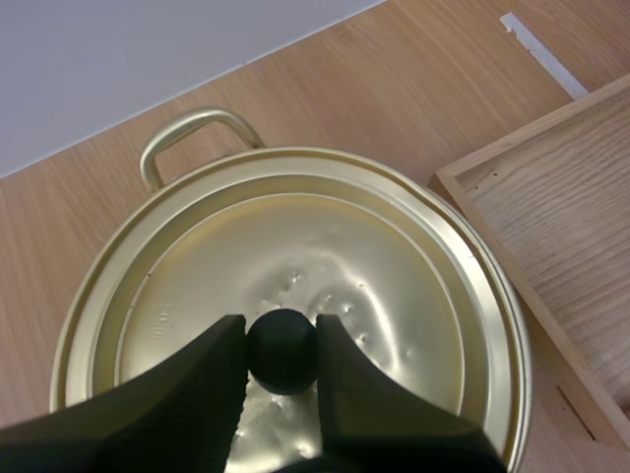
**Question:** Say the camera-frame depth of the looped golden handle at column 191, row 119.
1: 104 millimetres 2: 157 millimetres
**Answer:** 2

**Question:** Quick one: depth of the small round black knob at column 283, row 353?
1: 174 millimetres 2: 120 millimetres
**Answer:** 2

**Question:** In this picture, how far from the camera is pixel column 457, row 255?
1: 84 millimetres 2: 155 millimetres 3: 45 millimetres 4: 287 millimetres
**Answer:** 2

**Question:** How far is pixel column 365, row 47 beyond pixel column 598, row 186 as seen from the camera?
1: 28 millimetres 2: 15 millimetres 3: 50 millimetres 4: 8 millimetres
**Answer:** 3

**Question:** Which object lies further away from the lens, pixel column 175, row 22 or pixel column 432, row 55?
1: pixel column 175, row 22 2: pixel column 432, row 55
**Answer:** 2

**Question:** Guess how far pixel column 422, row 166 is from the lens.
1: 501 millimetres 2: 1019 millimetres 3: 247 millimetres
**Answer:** 3

